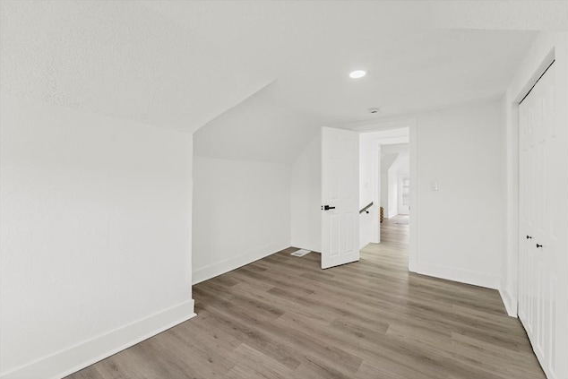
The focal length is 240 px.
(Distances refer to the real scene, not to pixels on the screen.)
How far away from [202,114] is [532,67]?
2516 mm

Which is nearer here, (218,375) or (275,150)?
(218,375)

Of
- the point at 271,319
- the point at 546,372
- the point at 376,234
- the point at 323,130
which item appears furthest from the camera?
the point at 376,234

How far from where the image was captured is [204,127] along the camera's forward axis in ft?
9.31

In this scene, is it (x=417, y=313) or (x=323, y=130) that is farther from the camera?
(x=323, y=130)

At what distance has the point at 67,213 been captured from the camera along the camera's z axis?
63.8 inches

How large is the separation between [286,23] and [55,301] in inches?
90.0

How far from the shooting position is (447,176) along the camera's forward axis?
316cm

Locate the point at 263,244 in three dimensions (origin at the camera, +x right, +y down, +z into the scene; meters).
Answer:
(-0.35, 0.95, 4.15)

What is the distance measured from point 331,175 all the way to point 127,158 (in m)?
2.62

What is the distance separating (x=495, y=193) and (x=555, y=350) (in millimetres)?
2066

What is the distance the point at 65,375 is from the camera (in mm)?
1594

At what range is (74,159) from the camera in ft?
5.37

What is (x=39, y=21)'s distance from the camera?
46.1 inches

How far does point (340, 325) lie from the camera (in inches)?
84.9

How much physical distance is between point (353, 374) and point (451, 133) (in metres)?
3.03

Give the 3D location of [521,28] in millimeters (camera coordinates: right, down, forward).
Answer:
(992, -672, 997)

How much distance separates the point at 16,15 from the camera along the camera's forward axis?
1.12 meters

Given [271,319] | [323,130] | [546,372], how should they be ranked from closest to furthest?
[546,372]
[271,319]
[323,130]

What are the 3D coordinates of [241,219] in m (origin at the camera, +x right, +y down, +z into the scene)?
(-0.67, 0.46, 3.75)

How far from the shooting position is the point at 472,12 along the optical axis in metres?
1.00

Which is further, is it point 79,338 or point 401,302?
point 401,302

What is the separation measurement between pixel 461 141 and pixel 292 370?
3.22m
